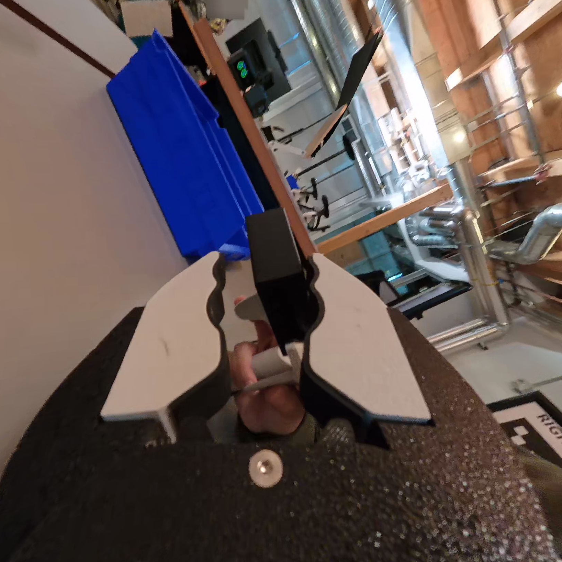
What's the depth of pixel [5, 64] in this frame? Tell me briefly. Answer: Looks like 0.222 meters.
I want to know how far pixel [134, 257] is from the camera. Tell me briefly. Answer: About 0.275 meters from the camera.
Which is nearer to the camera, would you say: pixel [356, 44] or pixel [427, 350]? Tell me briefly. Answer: Pixel [427, 350], by the look of it.
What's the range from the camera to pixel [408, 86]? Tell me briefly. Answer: Somewhere near 3.321 meters.
